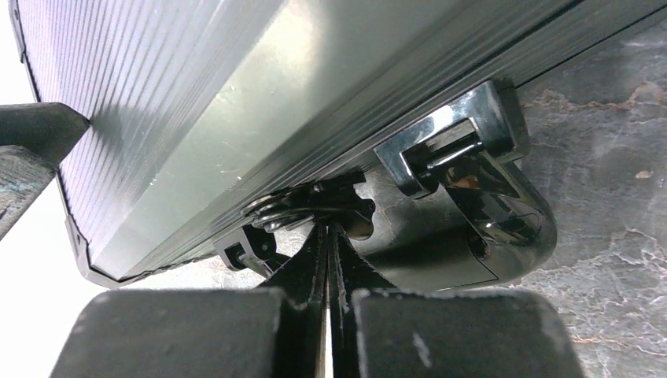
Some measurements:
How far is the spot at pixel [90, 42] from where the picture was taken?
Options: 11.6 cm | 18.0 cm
11.6 cm

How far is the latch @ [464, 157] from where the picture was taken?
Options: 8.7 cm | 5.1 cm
8.7 cm

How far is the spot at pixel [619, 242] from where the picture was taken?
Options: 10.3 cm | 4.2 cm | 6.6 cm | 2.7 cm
10.3 cm

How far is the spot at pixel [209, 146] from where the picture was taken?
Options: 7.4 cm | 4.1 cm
7.4 cm

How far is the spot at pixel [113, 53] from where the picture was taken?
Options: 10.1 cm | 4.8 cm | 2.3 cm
10.1 cm

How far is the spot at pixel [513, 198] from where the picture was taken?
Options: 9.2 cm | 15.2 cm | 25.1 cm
9.2 cm

